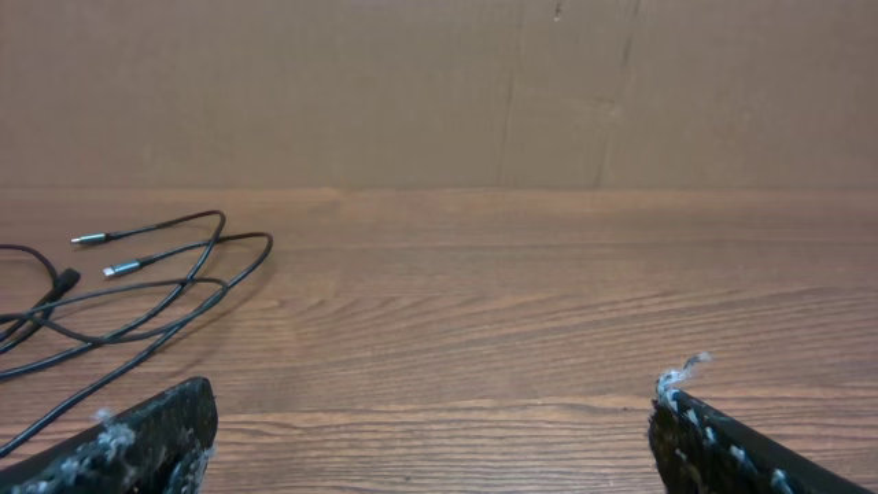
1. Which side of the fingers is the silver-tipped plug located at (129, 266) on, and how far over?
left by 0.297 m
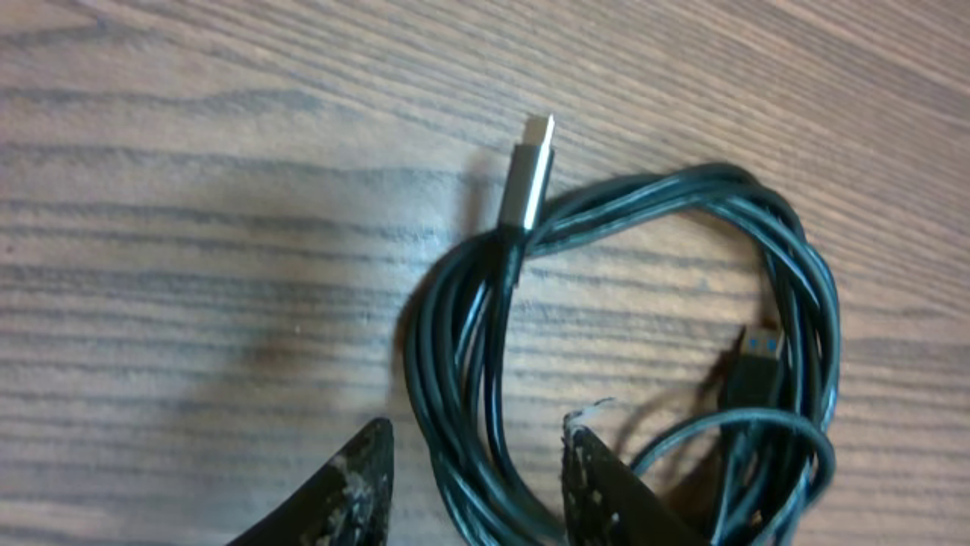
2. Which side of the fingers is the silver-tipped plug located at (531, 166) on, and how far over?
right by 0.012 m
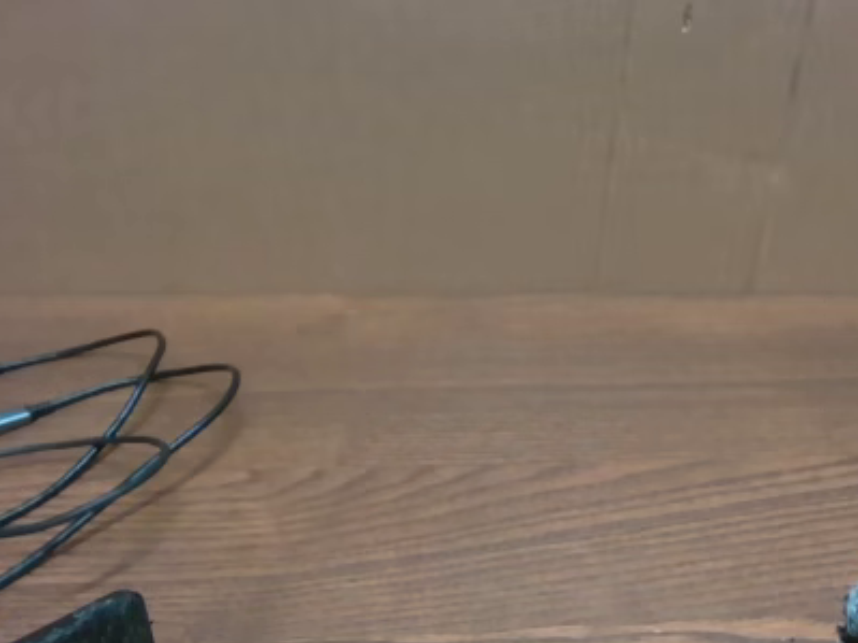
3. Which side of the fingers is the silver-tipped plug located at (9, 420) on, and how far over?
left by 0.300 m
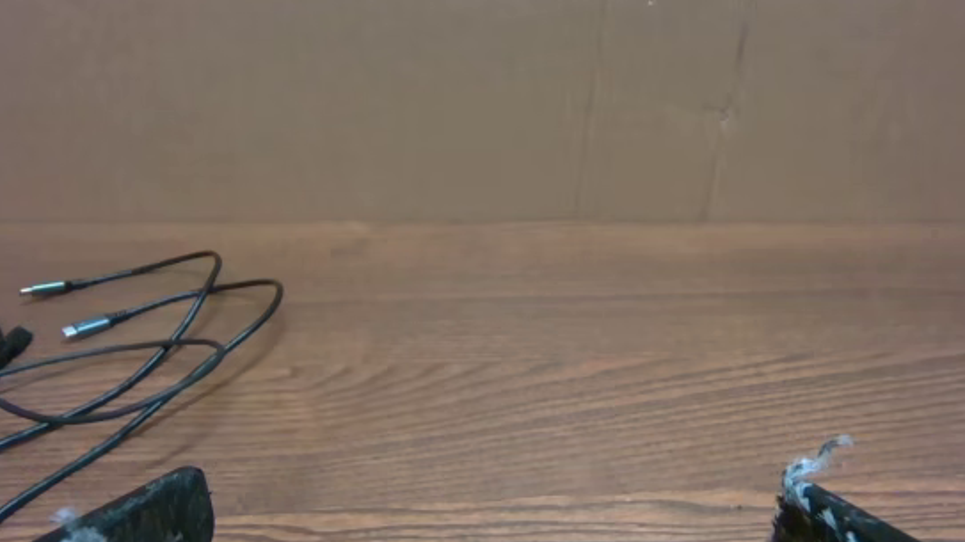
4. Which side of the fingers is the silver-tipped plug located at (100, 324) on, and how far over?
left by 0.297 m
